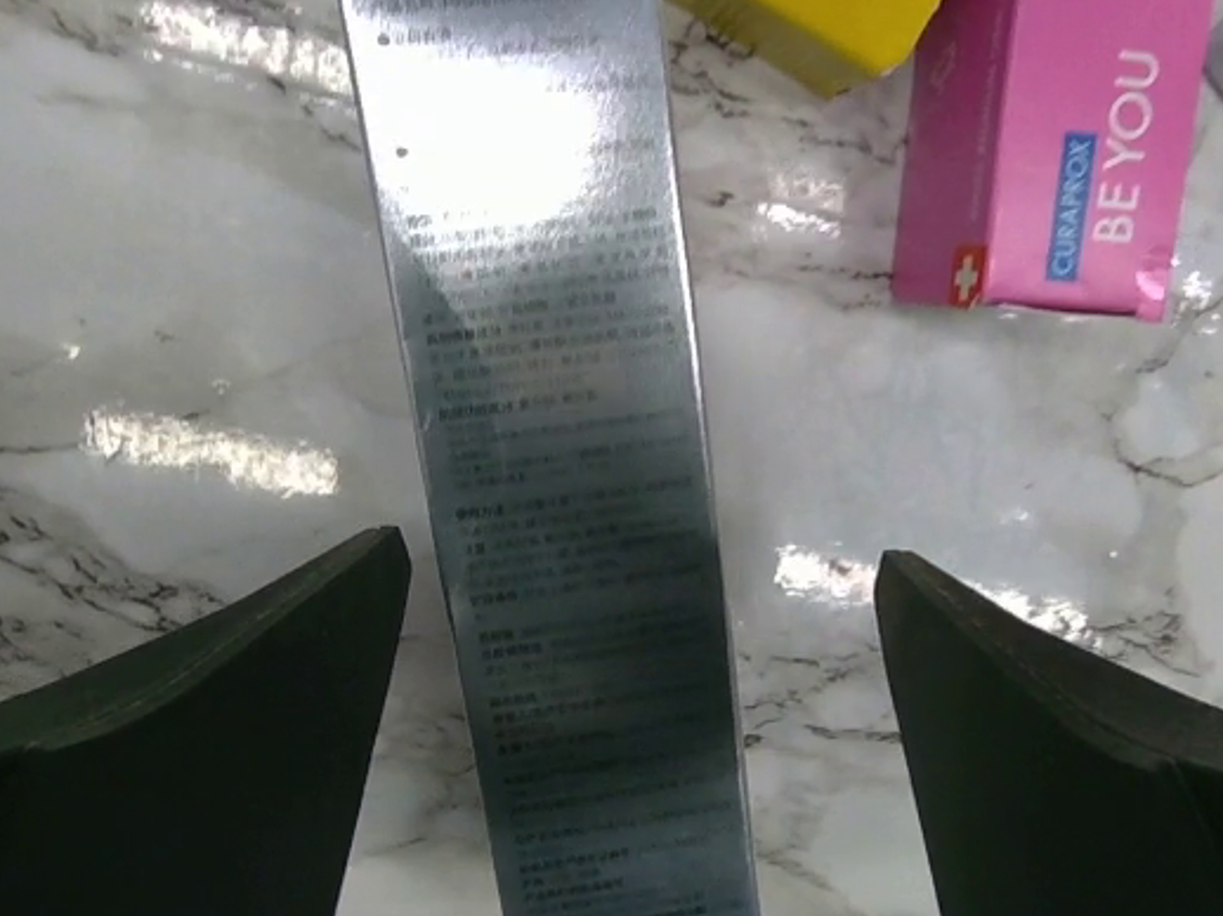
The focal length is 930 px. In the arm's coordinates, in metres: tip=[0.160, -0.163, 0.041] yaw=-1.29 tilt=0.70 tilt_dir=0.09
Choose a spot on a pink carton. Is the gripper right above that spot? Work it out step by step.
Pink carton: pixel (1058, 60)
Where the gripper would land: (630, 578)
Gap right in the picture ≈ 0.064 m
Gap up in the picture ≈ 0.079 m
Picture right, in the arm's axes = (cos(yaw), sin(yaw)) = (cos(-1.29), sin(-1.29)) = (0.277, -0.961)
Picture up, in the arm's axes = (-sin(yaw), cos(yaw)) = (0.961, 0.277)
Move = gap right × picture right + gap up × picture up = 0.064 × (0.277, -0.961) + 0.079 × (0.961, 0.277) = (0.094, -0.040) m
New position = tip + move = (0.160, -0.163) + (0.094, -0.040) = (0.254, -0.203) m
Length of the move = √(0.094² + (-0.040)²) = 0.102 m
Lined up (within 0.02 m)? 0.102 ≥ 0.02, so no
